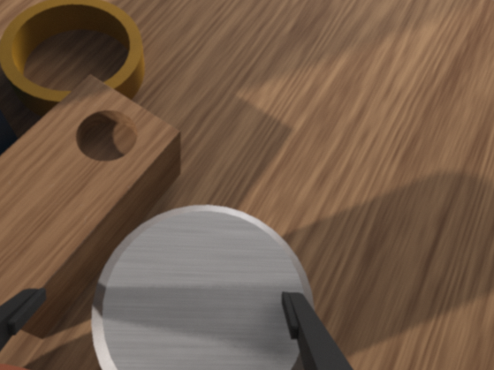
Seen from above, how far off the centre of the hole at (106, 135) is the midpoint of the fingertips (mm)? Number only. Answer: 104
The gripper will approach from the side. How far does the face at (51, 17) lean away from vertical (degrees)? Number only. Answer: 0
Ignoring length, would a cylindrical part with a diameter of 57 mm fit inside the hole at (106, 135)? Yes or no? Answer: No.
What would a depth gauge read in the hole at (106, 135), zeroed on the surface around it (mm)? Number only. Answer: 11
